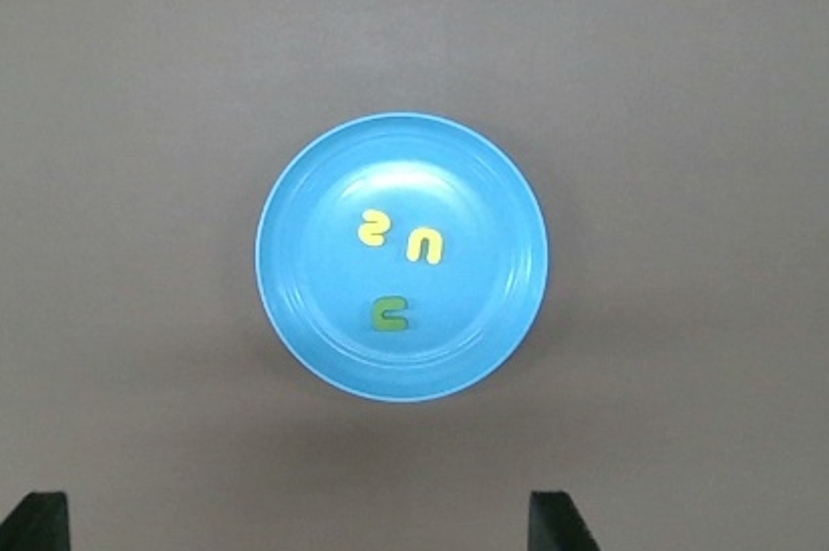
Please estimate how far the blue plate seen at column 322, row 266 lies ahead of the gripper tips along its pointing axis. (in centimetres)
38.5 cm
